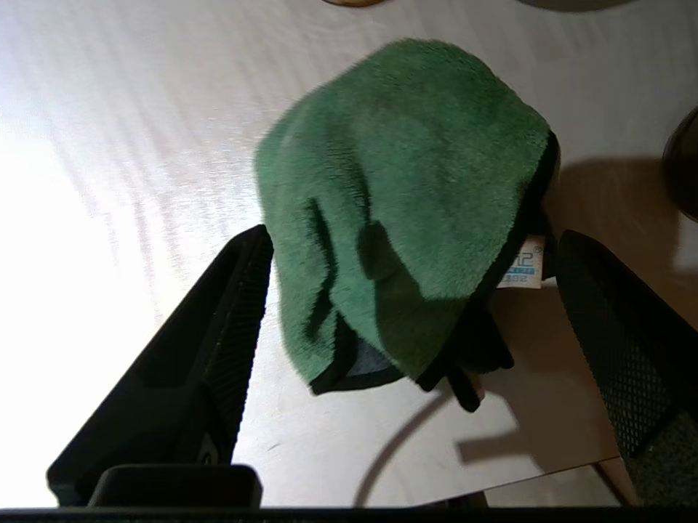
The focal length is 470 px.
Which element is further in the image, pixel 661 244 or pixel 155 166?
pixel 155 166

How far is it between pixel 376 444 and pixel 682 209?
0.198m

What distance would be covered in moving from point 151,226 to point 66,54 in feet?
0.358

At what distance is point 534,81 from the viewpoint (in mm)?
234

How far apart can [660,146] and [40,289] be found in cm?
34.9

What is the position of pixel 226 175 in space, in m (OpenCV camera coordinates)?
(-0.067, -0.047, 0.263)

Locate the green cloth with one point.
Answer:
(404, 211)

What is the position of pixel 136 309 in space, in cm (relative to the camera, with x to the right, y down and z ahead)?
(-12.1, 2.7, 27.5)

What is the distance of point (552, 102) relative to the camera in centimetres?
23.2

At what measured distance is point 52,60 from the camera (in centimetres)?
27.6

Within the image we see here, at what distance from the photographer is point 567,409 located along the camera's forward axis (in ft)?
0.784

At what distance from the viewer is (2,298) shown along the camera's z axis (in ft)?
0.944

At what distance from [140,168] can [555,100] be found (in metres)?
0.227

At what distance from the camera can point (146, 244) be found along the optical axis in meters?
0.272

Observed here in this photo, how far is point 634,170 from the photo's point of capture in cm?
22.8

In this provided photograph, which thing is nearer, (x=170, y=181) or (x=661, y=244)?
(x=661, y=244)

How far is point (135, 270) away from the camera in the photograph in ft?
0.899
